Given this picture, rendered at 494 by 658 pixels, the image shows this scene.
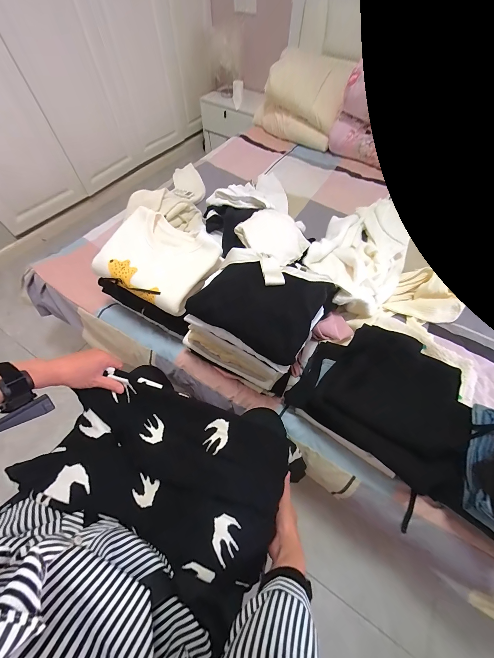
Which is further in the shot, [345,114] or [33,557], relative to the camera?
[345,114]

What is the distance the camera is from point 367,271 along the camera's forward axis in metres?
0.77

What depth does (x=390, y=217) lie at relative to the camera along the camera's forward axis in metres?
0.95

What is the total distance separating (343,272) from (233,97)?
70.70 inches

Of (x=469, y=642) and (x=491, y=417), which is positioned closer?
(x=491, y=417)

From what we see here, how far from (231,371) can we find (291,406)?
18.0 centimetres

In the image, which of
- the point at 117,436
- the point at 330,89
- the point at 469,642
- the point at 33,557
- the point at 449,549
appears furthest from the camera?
the point at 330,89

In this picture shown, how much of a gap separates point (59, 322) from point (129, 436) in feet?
3.98

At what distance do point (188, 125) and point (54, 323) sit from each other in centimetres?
176.6

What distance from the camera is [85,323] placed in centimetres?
76.0

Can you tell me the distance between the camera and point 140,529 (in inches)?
14.79

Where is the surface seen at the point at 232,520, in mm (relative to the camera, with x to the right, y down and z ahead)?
(-22, 297, 368)

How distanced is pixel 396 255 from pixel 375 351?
2.107 ft

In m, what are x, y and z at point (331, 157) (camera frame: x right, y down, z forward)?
(0.485, -0.985, 1.365)

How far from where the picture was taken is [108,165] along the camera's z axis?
1.48 meters

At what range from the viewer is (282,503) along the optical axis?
449 millimetres

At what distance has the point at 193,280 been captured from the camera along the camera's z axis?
1.917ft

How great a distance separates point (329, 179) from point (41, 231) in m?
1.69

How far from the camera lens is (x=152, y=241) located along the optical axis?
2.103 ft

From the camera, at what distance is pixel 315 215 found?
107.3cm

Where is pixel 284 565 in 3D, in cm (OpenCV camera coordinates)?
(5.7, 36.0, 36.1)

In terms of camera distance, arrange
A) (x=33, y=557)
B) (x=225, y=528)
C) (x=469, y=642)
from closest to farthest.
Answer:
(x=33, y=557) < (x=225, y=528) < (x=469, y=642)

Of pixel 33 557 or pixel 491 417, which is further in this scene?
pixel 491 417
